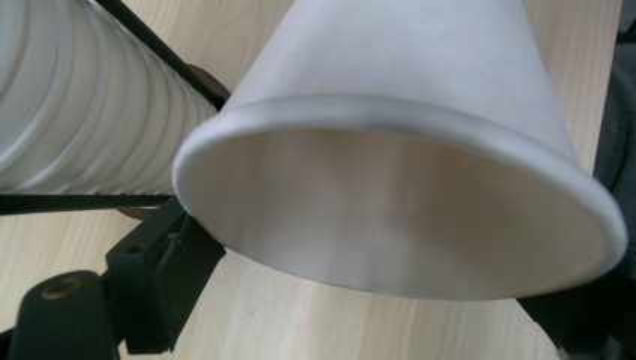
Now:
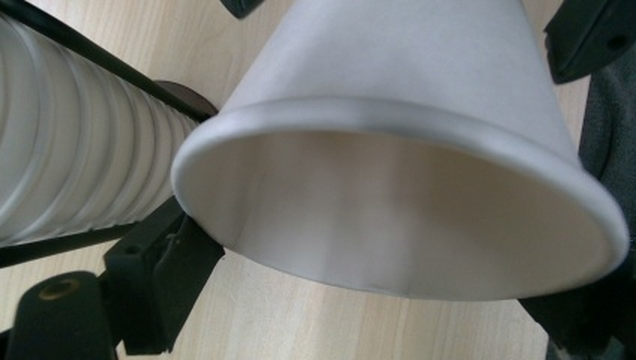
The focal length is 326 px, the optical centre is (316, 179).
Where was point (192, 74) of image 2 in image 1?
[207, 58]
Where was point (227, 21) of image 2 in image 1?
[245, 8]
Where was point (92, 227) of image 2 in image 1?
[98, 191]
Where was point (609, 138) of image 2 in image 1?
[625, 146]
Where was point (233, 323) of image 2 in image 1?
[233, 312]
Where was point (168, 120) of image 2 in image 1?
[183, 94]
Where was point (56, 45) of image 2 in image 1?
out of view
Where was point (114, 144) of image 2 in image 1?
[128, 104]
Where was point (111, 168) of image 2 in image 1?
[123, 129]
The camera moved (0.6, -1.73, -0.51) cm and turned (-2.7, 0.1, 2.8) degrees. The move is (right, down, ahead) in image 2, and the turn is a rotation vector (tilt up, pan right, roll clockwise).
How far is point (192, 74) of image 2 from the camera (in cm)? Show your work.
Match in image 1: (207, 58)
Lens distortion: small
With the camera's turn undone = (207, 58) rotated by (2.7, -0.1, -2.8) degrees = (198, 46)
Parallax in y = 46 − 74 = -28 px
Pixels from centre = 46 − 179 = -133 px
Depth = (focal length × move down − pixels from centre × move ahead) ÷ parallax = (326 × (-1.73) − (-133) × (-0.51)) ÷ (-28) = (-563.98 − 67.83) ÷ (-28) = -631.81 ÷ (-28) = 22.6 cm
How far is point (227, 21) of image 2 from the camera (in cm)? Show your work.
Match in image 1: (245, 8)
Lens distortion: small
With the camera's turn undone = (245, 8) rotated by (2.7, -0.1, -2.8) degrees = (234, -8)
Parallax in y = -8 − 21 = -29 px
Pixels from centre = -8 − 179 = -187 px
Depth = (focal length × move down − pixels from centre × move ahead) ÷ parallax = (326 × (-1.73) − (-187) × (-0.51)) ÷ (-29) = (-563.98 − 95.37) ÷ (-29) = -659.35 ÷ (-29) = 22.7 cm
